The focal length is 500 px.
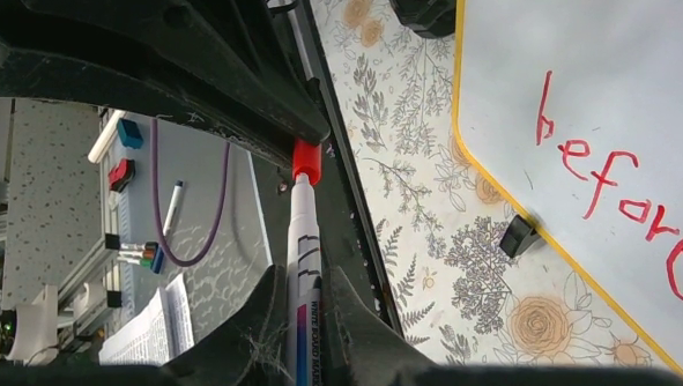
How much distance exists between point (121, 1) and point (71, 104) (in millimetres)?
2651

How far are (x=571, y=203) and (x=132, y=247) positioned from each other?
2.288ft

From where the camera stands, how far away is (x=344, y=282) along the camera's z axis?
0.12 meters

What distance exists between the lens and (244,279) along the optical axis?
573 millimetres

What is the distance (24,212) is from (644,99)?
242.2 centimetres

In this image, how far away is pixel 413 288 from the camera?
16.32 inches

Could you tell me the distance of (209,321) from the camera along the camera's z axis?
1.985 feet

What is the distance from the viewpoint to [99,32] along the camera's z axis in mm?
155

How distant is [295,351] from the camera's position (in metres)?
0.11

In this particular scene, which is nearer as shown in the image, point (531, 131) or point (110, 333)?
point (531, 131)

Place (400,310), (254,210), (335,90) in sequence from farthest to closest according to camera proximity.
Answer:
(254,210) > (335,90) > (400,310)

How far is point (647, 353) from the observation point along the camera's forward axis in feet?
0.97

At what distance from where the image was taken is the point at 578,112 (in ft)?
0.82

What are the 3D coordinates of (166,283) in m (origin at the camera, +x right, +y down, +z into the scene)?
(-0.251, 0.130, 0.696)

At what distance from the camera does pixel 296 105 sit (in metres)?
0.20

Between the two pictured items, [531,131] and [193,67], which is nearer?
[193,67]

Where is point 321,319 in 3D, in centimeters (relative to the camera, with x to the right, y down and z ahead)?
(-0.5, 3.1, 12.3)

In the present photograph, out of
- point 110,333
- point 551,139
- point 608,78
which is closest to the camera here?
point 608,78

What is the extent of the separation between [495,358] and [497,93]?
18.5cm

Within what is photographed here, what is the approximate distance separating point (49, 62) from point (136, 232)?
717 mm

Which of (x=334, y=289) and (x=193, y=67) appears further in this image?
(x=193, y=67)

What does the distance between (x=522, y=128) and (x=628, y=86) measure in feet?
0.27

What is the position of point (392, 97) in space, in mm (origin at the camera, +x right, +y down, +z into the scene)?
(46, -88, 473)
